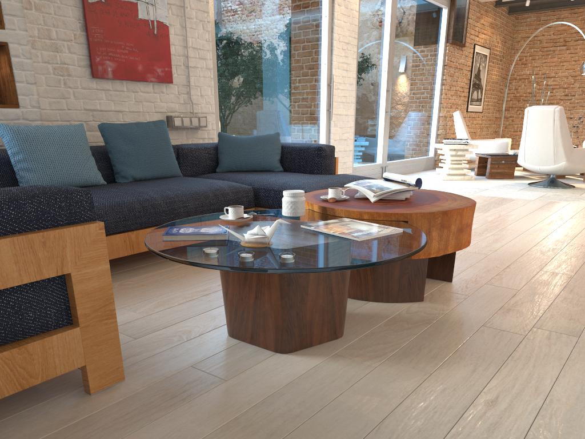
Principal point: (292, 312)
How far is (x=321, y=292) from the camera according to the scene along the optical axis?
1.85 m

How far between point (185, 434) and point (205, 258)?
54 cm

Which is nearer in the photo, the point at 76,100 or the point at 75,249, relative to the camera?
the point at 75,249

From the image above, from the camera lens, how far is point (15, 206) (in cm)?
131

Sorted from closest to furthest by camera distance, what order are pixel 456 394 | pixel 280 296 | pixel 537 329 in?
pixel 456 394, pixel 280 296, pixel 537 329

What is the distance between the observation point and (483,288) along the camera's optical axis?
2603mm

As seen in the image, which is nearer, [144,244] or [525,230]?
[144,244]

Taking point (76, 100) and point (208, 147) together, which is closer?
point (76, 100)

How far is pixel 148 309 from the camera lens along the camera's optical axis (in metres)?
2.31

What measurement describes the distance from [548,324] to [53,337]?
1.92 meters

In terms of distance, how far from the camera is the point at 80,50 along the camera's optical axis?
356cm

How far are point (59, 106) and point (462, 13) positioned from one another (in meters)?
7.70

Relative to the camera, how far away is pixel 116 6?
3.67 metres

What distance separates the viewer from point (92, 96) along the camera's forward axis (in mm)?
3702

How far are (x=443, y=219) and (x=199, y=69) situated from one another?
3192mm

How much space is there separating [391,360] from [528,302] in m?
1.00

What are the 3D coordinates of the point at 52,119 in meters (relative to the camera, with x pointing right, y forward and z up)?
(-1.69, 3.51, 1.36)

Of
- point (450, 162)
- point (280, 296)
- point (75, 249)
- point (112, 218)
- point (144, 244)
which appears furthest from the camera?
point (450, 162)

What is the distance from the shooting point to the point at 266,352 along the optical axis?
1.88 metres

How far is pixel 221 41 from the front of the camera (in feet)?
15.4

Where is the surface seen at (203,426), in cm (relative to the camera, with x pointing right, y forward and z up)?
(-25, 143, -33)

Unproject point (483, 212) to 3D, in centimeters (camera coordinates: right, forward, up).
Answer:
(183, 476, 95)

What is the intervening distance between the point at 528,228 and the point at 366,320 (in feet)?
8.44
